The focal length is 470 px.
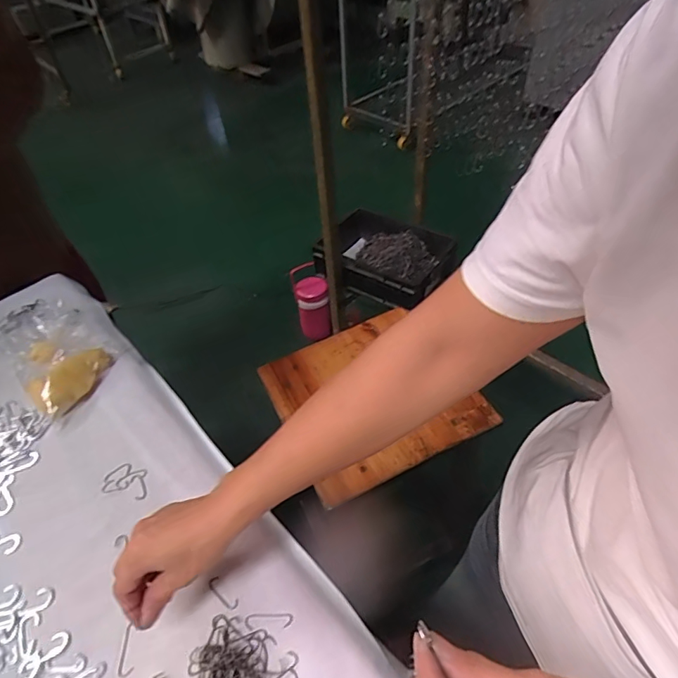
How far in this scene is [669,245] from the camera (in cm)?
19.8

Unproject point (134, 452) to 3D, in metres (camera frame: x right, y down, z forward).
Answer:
(-0.236, 0.131, 0.544)

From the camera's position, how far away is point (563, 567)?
342 mm

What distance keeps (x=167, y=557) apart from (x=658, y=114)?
40.2cm

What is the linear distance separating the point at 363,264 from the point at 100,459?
87.8 cm

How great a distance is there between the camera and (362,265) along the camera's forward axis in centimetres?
127.7

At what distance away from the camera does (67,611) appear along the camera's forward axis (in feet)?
1.434

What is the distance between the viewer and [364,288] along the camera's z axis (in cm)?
131.0

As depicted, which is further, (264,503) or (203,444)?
(203,444)

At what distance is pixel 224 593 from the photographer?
0.440 metres

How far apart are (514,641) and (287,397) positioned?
1.460 feet

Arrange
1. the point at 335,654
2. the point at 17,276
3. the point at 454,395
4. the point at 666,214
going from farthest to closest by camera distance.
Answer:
the point at 17,276 → the point at 335,654 → the point at 454,395 → the point at 666,214

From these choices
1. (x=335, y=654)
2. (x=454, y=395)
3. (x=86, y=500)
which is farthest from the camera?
(x=86, y=500)

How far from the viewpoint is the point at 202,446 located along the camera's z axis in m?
0.546

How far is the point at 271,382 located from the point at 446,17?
677 millimetres

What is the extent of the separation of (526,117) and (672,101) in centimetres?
82.3

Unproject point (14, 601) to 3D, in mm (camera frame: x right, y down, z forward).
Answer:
(-306, 247, 443)

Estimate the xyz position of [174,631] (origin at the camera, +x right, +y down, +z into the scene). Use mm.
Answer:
(-146, 259, 419)

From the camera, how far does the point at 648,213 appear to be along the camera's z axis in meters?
0.203

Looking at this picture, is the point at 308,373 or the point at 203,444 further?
the point at 308,373

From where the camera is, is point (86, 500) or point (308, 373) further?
point (308, 373)

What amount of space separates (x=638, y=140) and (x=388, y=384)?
21.1cm

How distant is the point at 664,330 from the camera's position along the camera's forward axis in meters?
0.206
